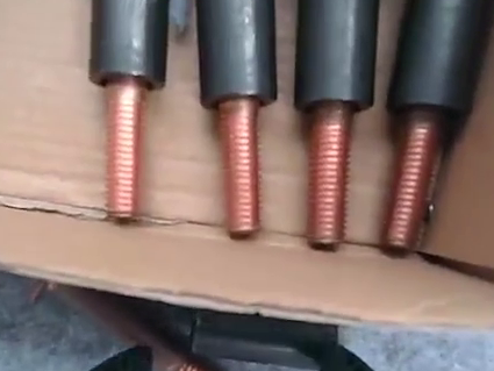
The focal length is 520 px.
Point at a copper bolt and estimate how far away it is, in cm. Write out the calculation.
Pixel: (237, 115)
Opposite edges: (238, 99), (240, 237)
Span in the image = √((240 − 238)² + (237 − 99)²) = 138 px
Physical span ≈ 3.0 cm
Distance from the camera = focal length × physical span / span in the image = 520 × 3.0 / 138 = 11.3 cm
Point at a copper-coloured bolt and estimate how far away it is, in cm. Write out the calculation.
Pixel: (330, 135)
Opposite edges: (322, 248), (333, 103)
Span in the image = √((333 − 322)² + (248 − 103)²) = 145 px
Physical span ≈ 3.1 cm
Distance from the camera = focal length × physical span / span in the image = 520 × 3.1 / 145 = 11.1 cm
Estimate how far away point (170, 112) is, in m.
0.12
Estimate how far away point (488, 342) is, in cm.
13.0
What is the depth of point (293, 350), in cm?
12.0
